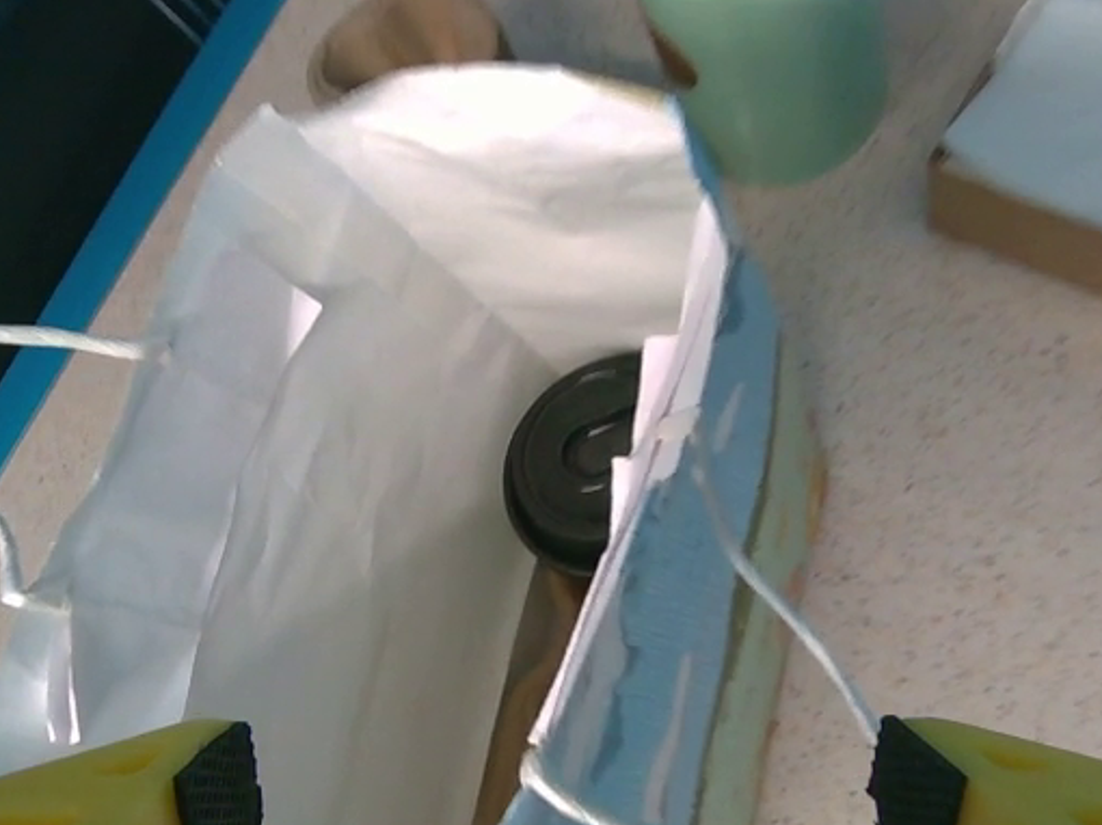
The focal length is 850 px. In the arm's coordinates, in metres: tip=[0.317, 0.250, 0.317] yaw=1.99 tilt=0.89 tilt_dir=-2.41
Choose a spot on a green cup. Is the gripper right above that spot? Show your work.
Green cup: pixel (765, 26)
Where the gripper would land: (820, 770)
Error right in the picture ≈ 0.024 m (measured in the arm's xy plane; from this camera angle, the point appears left of the landing spot)
Error up in the picture ≈ 0.287 m
Picture right, in the arm's axes = (cos(yaw), sin(yaw)) = (cos(1.99), sin(1.99)) = (-0.407, 0.913)
Picture up, in the arm's axes = (-sin(yaw), cos(yaw)) = (-0.913, -0.407)
Move = error right * picture right + error up * picture up = 0.024 * (-0.407, 0.913) + 0.287 * (-0.913, -0.407) = (-0.272, -0.095) m
Goal = tip + move = (0.317, 0.250) + (-0.272, -0.095) = (0.045, 0.155) m
Length of the move = sqrt((-0.272)^2 + (-0.095)^2) = 0.288 m
Lined up (within 0.02 m)? 0.288 >= 0.02, so no
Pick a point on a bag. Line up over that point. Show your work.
Bag: pixel (351, 461)
Where the gripper would land: (820, 770)
Error right in the picture ≈ -0.122 m
Error up in the picture ≈ 0.096 m
Picture right, in the arm's axes = (cos(yaw), sin(yaw)) = (cos(1.99), sin(1.99)) = (-0.407, 0.913)
Picture up, in the arm's axes = (-sin(yaw), cos(yaw)) = (-0.913, -0.407)
Move = error right * picture right + error up * picture up = -0.122 * (-0.407, 0.913) + 0.096 * (-0.913, -0.407) = (-0.038, -0.150) m
Goal = tip + move = (0.317, 0.250) + (-0.038, -0.150) = (0.279, 0.100) m
Length of the move = sqrt((-0.038)^2 + (-0.150)^2) = 0.155 m
Lined up already (within 0.02 m)? 0.155 >= 0.02, so no
